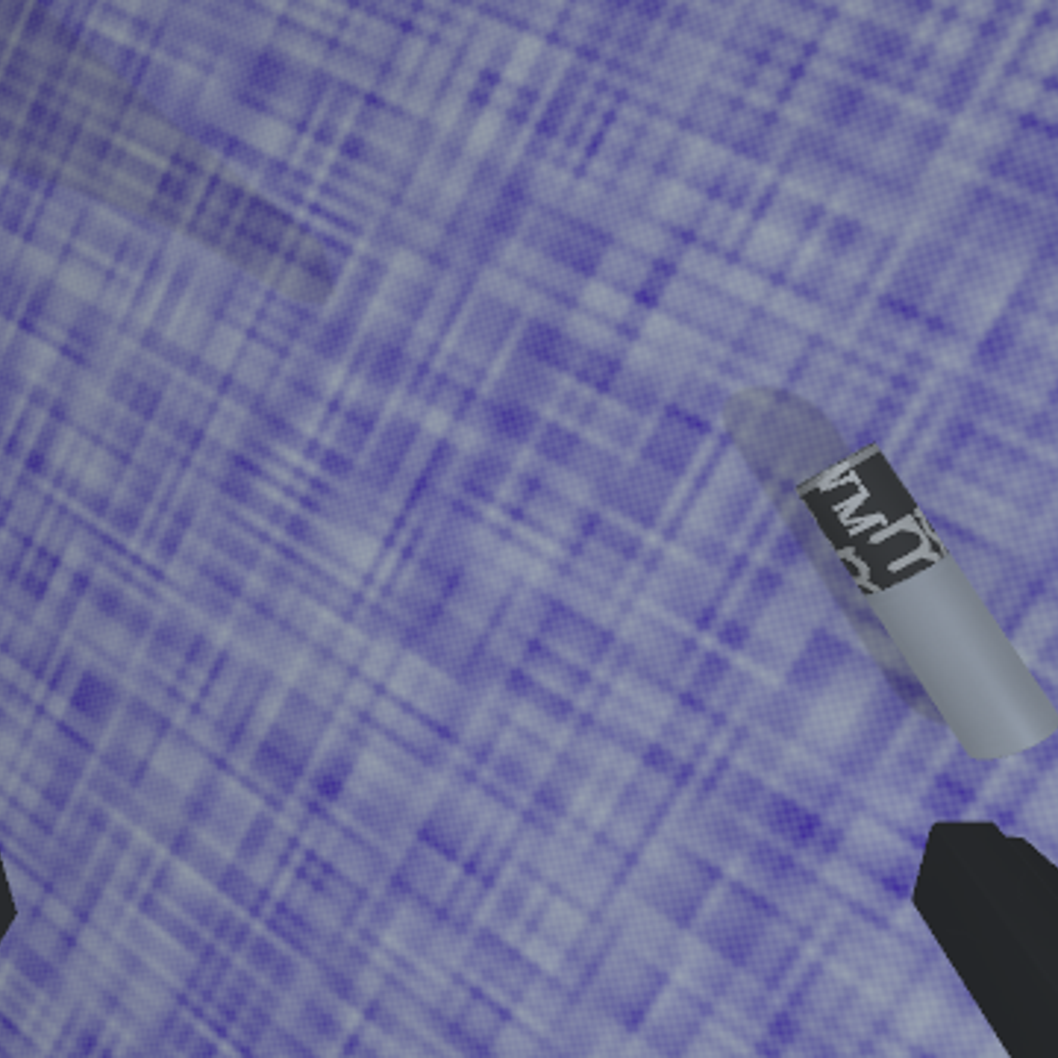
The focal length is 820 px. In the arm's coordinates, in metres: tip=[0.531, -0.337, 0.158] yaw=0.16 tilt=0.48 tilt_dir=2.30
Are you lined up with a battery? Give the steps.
Battery: pixel (930, 606)
Going straight down, the gripper lands at: (592, 683)
Gap right in the image ≈ 0.068 m
Gap up in the image ≈ 0.021 m
Image right, in the arm's axes = (cos(yaw), sin(yaw)) = (cos(0.16), sin(0.16)) = (0.987, 0.159)
Image up, in the arm's axes = (-sin(yaw), cos(yaw)) = (-0.159, 0.987)
Move = gap right × image right + gap up × image up = 0.068 × (0.987, 0.159) + 0.021 × (-0.159, 0.987) = (0.064, 0.032) m
New position = tip + move = (0.531, -0.337) + (0.064, 0.032) = (0.595, -0.305) m
Distance to move = √(0.064² + 0.032²) = 0.072 m
Lined up (within 0.02 m)? 0.072 ≥ 0.02, so no
